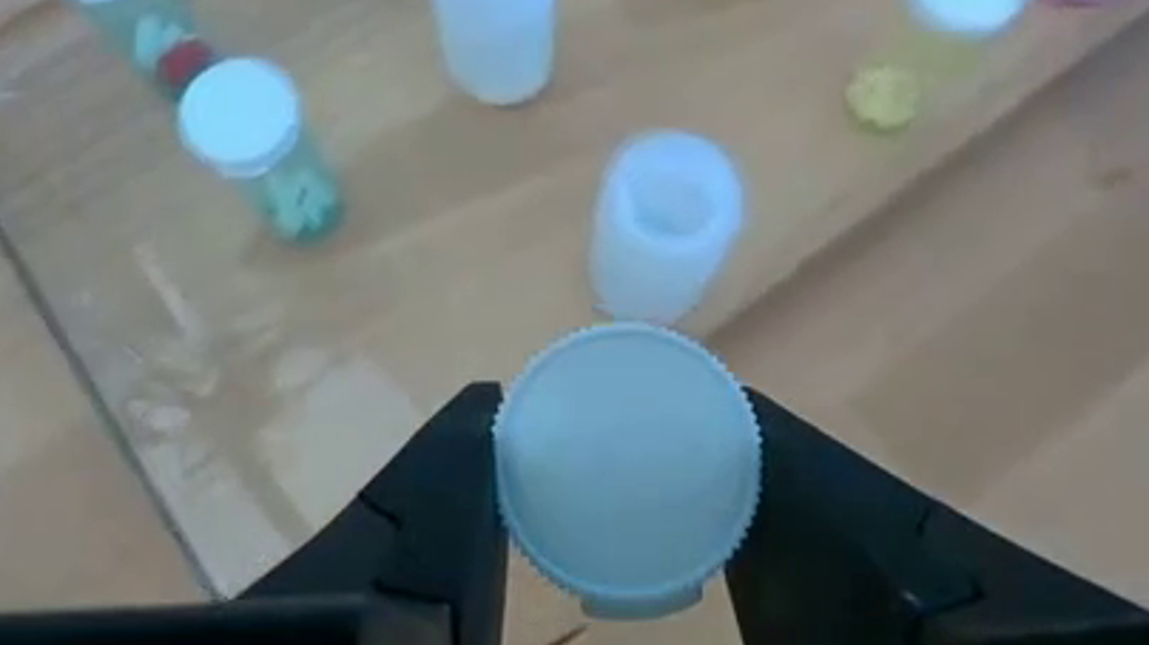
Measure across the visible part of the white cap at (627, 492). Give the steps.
True span ≈ 2.8 cm
Endpoints: (627, 325), (627, 618)
Span in pixels = 618 − 325 = 293 px
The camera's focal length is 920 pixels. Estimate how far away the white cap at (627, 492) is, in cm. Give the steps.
Distance = focal length × true span / span in pixels = 920 × 2.8 / 293 = 8.8 cm
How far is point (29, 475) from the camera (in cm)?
28.9
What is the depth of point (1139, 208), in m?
0.315
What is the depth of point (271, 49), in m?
0.284
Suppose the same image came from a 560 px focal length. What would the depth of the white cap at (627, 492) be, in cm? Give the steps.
Distance = focal length × true span / span in pixels = 560 × 2.8 / 293 = 5.4 cm
